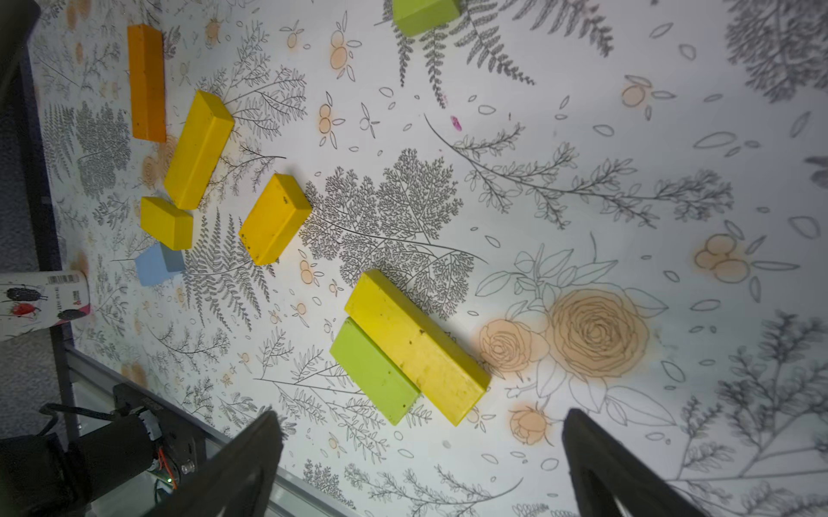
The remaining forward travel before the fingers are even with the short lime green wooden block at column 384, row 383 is 0.057 meters.
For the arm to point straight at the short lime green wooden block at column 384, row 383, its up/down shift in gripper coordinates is 0.045 meters down.
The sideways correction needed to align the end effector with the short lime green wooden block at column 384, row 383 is 0.020 meters left.
